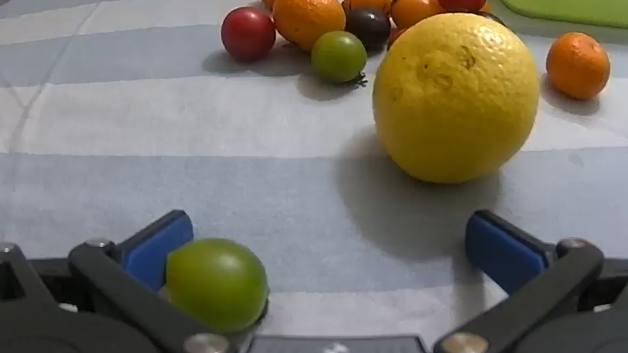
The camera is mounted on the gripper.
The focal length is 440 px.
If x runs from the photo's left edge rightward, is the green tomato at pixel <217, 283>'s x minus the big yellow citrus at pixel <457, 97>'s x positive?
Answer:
no
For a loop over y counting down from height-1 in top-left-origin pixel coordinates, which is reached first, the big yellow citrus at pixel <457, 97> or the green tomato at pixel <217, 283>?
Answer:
the green tomato
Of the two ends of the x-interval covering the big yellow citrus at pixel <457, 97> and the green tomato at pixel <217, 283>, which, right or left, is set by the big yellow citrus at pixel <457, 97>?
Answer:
right
